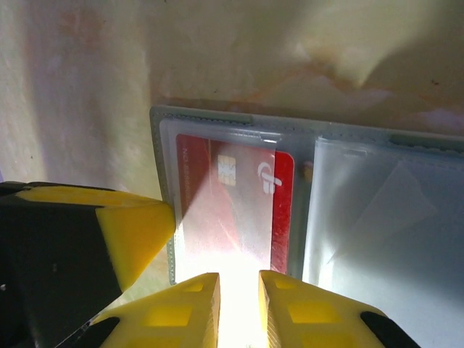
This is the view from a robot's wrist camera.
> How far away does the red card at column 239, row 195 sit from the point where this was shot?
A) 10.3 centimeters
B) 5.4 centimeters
A
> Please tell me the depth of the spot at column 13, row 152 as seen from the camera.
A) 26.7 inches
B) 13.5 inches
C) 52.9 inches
B
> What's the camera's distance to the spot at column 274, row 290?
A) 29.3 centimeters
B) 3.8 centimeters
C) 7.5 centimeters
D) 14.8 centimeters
C
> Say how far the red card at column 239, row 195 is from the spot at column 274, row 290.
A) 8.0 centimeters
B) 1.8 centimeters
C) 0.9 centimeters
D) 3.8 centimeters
D
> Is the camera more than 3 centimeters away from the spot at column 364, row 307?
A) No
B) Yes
B
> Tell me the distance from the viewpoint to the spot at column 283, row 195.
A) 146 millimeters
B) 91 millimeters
B
